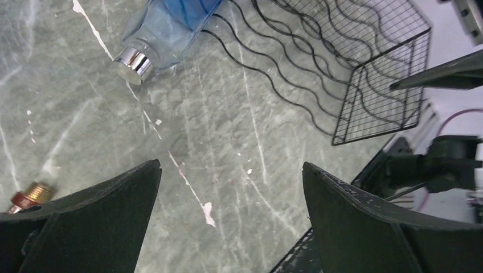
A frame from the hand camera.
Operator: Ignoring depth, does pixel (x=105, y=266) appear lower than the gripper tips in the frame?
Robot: Yes
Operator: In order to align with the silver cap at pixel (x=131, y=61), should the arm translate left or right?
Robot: Left
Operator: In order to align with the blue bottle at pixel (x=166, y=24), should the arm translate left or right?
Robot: Left
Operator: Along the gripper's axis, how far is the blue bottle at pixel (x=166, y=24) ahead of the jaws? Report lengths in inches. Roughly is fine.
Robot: Roughly 7 inches
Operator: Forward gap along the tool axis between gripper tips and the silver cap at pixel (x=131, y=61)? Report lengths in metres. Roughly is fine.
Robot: Roughly 0.13 metres
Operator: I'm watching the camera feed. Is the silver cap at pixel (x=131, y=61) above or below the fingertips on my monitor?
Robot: Above
